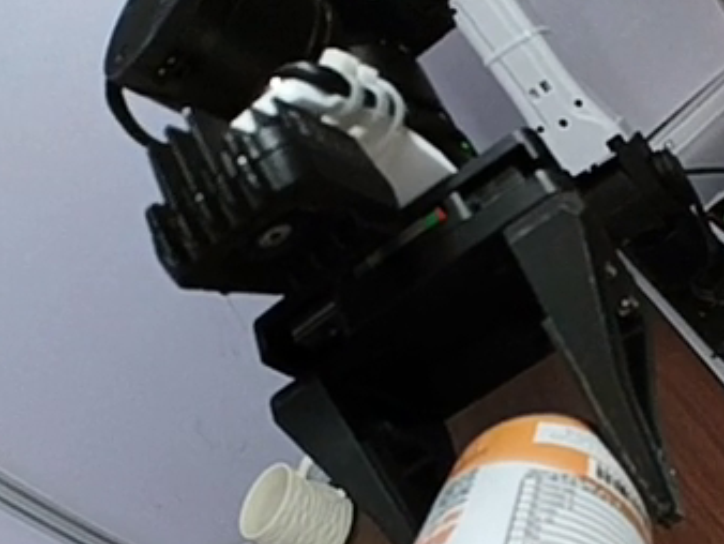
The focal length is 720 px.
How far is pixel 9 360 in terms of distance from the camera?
793 mm

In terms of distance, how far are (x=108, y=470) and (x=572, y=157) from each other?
0.694 meters

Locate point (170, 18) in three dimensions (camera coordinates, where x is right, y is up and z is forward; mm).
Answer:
(-57, 73, 197)

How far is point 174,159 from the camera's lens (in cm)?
12.9

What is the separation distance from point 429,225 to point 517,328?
4.5cm

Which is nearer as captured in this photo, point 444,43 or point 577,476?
point 577,476

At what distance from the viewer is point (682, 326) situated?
538 mm

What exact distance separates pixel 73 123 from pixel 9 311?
23.3cm

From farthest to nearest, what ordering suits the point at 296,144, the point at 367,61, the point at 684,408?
the point at 684,408
the point at 367,61
the point at 296,144

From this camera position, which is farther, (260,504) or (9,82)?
(260,504)

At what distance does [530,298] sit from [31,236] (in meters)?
0.674

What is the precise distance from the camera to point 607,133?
19.05 inches

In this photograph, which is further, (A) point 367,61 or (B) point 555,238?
(A) point 367,61

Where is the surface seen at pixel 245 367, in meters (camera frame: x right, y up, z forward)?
(-0.136, -0.107, 0.823)

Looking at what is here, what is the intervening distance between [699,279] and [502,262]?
1.368 ft

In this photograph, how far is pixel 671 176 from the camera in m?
0.480

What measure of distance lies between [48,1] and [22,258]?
273mm

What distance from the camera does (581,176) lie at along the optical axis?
0.497 metres

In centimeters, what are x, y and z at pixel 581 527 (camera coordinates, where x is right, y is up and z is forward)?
(3.7, -4.4, 11.5)

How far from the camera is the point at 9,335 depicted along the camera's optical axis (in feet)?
2.555

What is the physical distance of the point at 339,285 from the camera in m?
0.202

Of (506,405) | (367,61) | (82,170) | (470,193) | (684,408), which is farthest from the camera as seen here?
(82,170)

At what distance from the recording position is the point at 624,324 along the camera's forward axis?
0.165 m
